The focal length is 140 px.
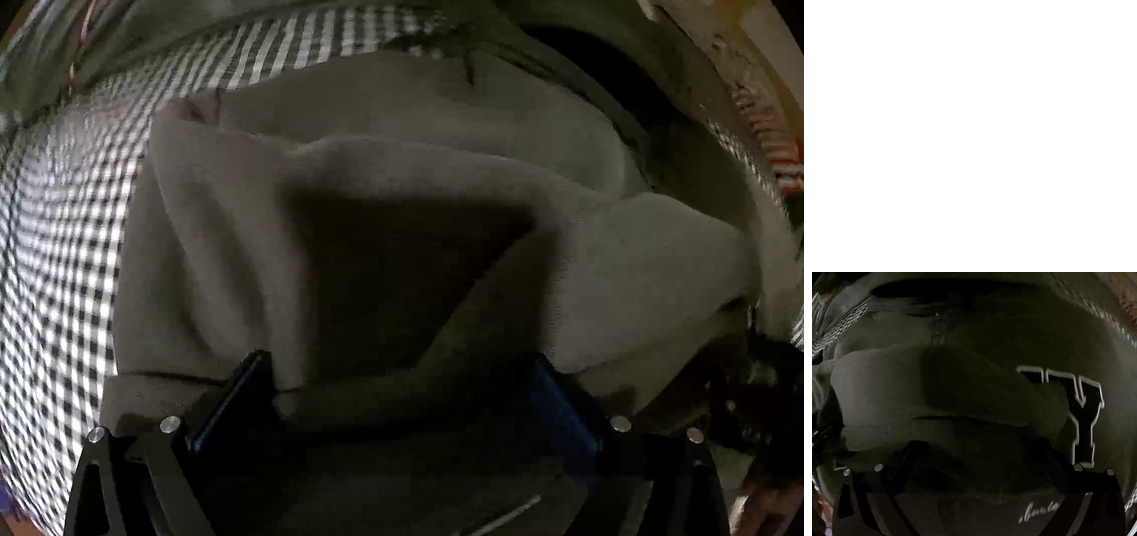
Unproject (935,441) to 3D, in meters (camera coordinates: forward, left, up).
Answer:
(0.104, 0.031, -0.031)

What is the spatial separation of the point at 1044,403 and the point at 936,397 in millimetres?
90

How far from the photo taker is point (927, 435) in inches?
4.14

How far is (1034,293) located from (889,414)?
217mm

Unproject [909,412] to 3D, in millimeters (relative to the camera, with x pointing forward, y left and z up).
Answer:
(108, 57, -8)

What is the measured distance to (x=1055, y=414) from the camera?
0.10 meters

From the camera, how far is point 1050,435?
0.320ft

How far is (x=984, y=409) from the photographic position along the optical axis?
10.5 cm

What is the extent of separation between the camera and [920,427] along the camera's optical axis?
0.11 meters

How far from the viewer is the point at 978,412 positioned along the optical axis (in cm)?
10.6

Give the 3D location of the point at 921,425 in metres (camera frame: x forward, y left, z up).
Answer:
(0.107, 0.045, -0.018)

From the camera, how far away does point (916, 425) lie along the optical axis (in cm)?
10.7

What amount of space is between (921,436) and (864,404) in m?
0.07

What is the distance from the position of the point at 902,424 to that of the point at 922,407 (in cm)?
2.5

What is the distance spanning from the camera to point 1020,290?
0.395ft

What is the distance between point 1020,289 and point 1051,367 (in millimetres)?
118

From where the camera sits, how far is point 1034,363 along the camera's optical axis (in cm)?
10.7

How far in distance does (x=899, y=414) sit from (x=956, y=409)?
0.169 ft
